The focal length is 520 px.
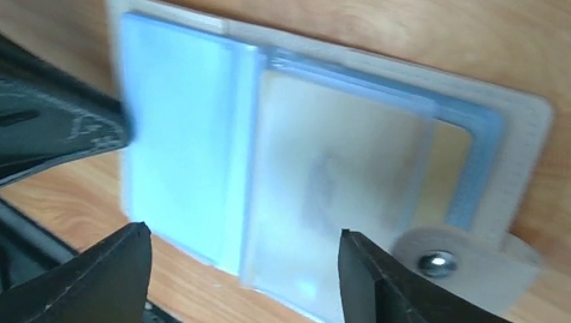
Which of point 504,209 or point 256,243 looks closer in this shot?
point 504,209

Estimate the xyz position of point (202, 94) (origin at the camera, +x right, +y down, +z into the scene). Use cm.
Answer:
(-3.0, -2.4, 18.5)

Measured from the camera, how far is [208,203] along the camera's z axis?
20.3 centimetres

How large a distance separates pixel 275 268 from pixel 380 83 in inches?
3.26

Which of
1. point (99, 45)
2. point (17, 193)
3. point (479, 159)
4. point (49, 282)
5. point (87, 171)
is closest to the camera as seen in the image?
point (49, 282)

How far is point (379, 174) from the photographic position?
0.161 metres

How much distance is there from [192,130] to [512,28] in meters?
0.112

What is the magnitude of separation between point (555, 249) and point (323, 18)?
94 mm

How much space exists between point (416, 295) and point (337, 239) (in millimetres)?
86

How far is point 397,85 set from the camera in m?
0.151

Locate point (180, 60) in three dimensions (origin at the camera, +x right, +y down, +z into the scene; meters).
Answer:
(-0.038, -0.036, 0.185)

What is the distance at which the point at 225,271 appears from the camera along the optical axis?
0.742 ft

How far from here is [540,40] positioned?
0.131 m

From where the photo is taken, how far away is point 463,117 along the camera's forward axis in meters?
0.144

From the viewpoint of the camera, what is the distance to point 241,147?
0.606 ft

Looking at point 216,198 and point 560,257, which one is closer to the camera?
point 560,257

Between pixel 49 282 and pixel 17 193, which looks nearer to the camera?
pixel 49 282

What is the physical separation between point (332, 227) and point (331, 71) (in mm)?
53

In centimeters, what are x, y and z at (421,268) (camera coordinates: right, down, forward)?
(4.0, 3.2, 15.5)

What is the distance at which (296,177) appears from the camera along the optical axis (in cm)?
17.8

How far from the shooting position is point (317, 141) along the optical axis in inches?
6.59

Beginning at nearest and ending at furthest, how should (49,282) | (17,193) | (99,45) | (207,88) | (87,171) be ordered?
(49,282)
(207,88)
(99,45)
(87,171)
(17,193)

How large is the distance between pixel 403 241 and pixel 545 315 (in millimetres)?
48
